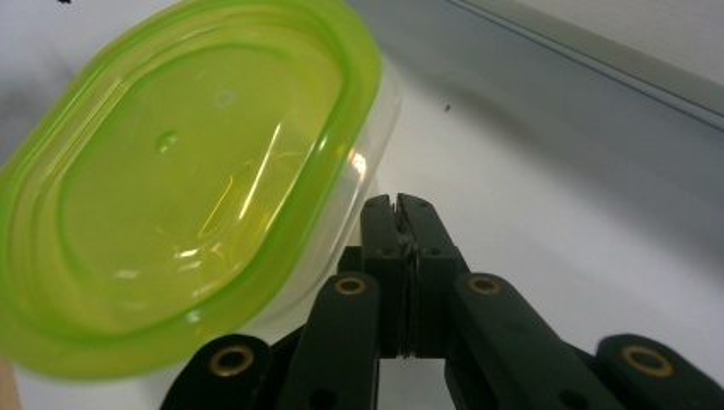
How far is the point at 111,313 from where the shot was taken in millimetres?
130

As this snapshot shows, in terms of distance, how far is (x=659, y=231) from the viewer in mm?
112

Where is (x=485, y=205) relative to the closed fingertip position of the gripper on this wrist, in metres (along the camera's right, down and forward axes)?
(0.034, -0.006, 0.016)

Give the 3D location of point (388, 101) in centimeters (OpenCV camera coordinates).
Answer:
(1.1, -4.3, 15.7)

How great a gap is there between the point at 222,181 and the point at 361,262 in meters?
0.092

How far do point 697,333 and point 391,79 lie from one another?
133 millimetres

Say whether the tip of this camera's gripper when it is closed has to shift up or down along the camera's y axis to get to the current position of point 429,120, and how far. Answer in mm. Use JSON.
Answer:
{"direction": "up", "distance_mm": 40}

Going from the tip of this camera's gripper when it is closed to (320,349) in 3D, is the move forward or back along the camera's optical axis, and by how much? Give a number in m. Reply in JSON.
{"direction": "back", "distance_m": 0.056}

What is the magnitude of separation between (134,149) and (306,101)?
0.085 m

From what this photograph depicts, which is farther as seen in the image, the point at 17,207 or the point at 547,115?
the point at 17,207

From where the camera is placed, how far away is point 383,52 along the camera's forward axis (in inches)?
6.66

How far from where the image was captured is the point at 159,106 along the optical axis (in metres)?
0.180

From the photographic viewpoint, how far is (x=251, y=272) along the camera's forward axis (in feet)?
0.401

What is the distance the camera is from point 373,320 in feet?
0.204

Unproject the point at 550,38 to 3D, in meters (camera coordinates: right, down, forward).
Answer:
(0.073, -0.064, 0.143)

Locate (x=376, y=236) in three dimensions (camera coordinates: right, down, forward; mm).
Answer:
(3, 7, 85)

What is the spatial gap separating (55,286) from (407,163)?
14.5 cm

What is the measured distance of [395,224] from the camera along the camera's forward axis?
0.094 m

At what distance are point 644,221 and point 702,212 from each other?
0.016m

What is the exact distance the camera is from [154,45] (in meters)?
0.195

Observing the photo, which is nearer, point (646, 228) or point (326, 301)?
point (326, 301)

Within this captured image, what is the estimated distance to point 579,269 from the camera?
0.113m

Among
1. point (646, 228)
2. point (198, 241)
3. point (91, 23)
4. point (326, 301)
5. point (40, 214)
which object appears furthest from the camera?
point (91, 23)

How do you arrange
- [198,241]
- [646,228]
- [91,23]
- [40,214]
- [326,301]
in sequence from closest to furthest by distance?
[326,301] < [646,228] < [198,241] < [40,214] < [91,23]

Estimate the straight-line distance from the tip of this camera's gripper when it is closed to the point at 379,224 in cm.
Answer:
2.2

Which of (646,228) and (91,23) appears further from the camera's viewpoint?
(91,23)

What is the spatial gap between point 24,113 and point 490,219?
262 mm
